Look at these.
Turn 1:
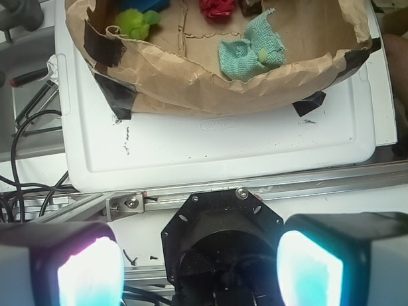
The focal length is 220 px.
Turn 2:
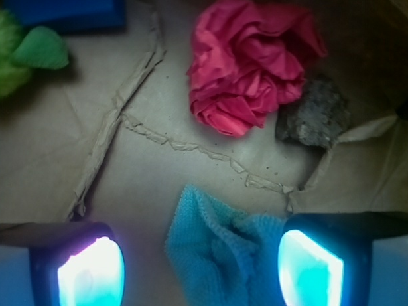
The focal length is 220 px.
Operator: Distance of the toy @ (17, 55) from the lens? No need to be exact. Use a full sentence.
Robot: The distance from the camera to the toy @ (17, 55) comes out to 3in.
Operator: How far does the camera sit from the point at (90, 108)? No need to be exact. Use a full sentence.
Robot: The depth of the point at (90, 108) is 4in.
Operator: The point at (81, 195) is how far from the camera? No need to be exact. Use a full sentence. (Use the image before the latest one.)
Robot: Measured from the camera, the point at (81, 195) is 11in away.
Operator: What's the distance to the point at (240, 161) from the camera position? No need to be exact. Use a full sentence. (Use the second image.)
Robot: Looking through the camera, the point at (240, 161) is about 5in away.
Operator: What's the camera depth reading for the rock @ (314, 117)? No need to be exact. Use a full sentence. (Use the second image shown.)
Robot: The distance from the camera to the rock @ (314, 117) comes out to 4in.
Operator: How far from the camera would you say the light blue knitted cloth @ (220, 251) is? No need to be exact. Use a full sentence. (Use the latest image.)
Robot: The distance between the lens and the light blue knitted cloth @ (220, 251) is 4in.
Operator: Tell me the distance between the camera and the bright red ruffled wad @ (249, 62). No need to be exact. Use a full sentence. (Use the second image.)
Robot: The depth of the bright red ruffled wad @ (249, 62) is 3in.
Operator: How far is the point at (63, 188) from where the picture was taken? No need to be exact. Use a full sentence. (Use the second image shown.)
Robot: The point at (63, 188) is at a depth of 4in.
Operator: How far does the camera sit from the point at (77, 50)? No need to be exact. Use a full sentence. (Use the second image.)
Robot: The point at (77, 50) has a depth from the camera of 4in.
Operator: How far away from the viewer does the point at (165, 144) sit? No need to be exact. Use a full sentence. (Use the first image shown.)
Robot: In camera coordinates, the point at (165, 144) has a depth of 11in.
